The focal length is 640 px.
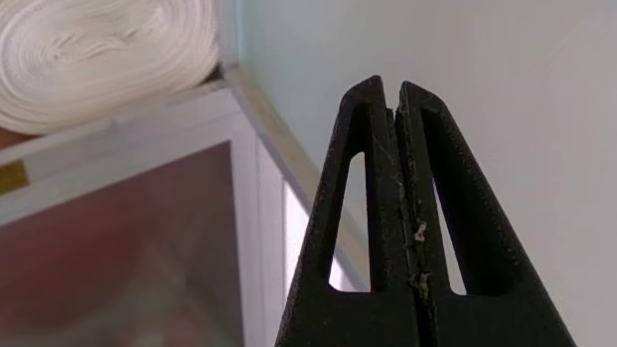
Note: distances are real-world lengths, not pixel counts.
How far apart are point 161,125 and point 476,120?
45.2 cm

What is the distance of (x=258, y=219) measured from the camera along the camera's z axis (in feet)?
3.007

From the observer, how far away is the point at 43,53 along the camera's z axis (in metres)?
0.653

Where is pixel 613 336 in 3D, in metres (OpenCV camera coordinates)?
(0.147, 0.078, 0.310)

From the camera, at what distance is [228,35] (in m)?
0.721

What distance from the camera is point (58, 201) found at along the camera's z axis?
27.84 inches

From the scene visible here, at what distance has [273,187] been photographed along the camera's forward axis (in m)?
0.897

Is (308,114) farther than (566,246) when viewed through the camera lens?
Yes

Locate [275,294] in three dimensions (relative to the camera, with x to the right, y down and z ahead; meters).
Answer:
(-0.047, 0.187, 1.043)

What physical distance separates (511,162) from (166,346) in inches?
28.76

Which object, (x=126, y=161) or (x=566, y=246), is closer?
(x=566, y=246)

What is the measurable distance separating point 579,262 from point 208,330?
0.760m

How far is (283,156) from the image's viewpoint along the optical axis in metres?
0.611

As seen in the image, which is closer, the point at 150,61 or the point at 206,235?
the point at 150,61

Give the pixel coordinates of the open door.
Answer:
[592,59]

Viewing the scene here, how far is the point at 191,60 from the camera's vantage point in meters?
0.743

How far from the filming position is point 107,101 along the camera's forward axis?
71.2cm

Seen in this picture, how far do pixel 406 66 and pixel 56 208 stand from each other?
1.519ft
